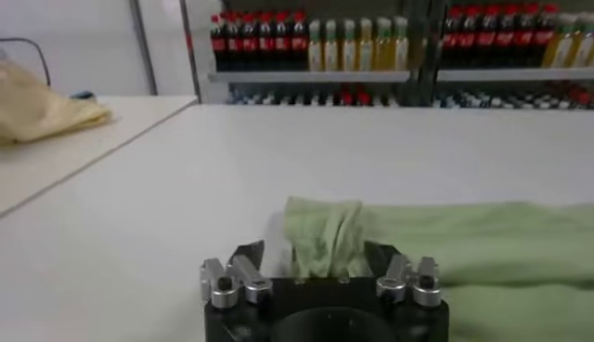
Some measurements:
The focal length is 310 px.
Of the pair the surface at (149, 239) and the surface at (191, 14), the one farther out is the surface at (191, 14).
Between the surface at (481, 199) and the surface at (514, 301), the one closer to the camera is the surface at (514, 301).
Measured from the camera, the surface at (439, 28) is 110.0 cm away.
The distance from the camera to the surface at (499, 209) is 27.4 cm.
